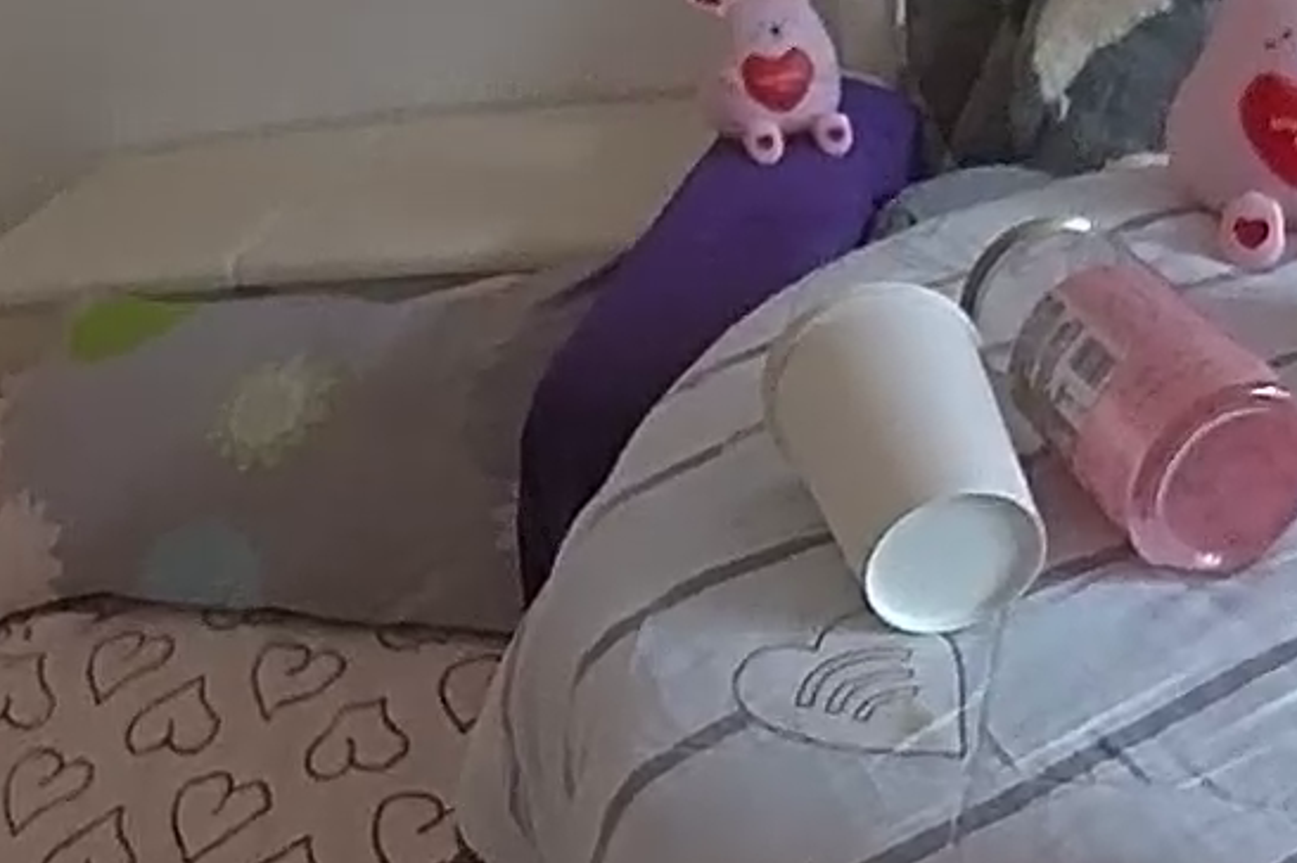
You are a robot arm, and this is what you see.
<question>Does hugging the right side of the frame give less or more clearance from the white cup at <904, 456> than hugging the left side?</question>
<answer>less</answer>
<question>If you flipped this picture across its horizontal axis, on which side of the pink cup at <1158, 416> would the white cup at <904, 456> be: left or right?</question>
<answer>left</answer>
